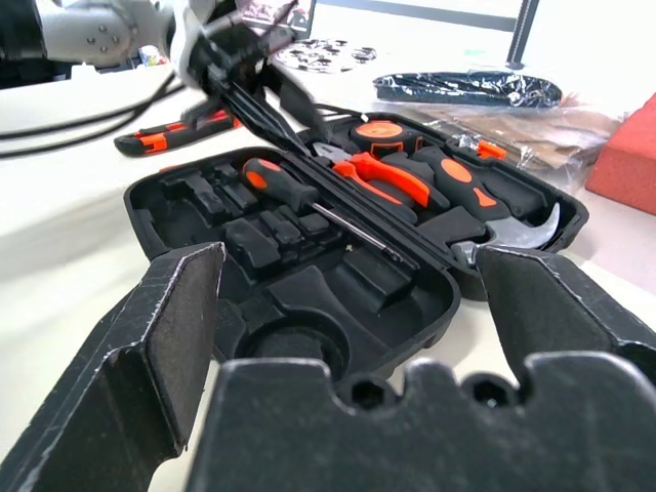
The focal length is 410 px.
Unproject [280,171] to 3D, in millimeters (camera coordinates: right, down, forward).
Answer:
(-37, -58, 336)

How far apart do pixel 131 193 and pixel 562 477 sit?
1.055ft

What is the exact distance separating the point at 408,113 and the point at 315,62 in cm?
29.6

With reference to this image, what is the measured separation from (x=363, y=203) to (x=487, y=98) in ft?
0.842

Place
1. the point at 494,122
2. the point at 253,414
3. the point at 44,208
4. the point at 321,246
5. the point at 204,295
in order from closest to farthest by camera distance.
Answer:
the point at 253,414 < the point at 204,295 < the point at 321,246 < the point at 44,208 < the point at 494,122

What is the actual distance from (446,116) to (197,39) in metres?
0.288

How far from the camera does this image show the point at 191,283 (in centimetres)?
7.7

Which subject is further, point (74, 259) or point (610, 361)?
point (74, 259)

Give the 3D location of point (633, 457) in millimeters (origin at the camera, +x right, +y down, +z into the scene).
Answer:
(30, 21, 40)

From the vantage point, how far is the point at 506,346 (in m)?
0.087

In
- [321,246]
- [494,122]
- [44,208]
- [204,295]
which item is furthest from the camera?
[494,122]

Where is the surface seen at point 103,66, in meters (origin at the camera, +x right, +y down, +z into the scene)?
(-0.172, -0.136, 0.314)

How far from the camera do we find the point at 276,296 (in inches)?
9.37

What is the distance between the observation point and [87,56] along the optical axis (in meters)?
0.298

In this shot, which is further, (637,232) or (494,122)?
(494,122)

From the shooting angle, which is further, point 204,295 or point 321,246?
point 321,246

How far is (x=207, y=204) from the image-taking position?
0.312 meters

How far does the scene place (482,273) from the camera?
0.099 metres

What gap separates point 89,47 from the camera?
0.958 ft

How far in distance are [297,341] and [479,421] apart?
0.594 feet

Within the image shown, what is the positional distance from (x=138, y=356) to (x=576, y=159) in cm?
45.6

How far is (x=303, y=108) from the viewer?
0.315 m

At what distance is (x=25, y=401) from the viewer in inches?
8.14
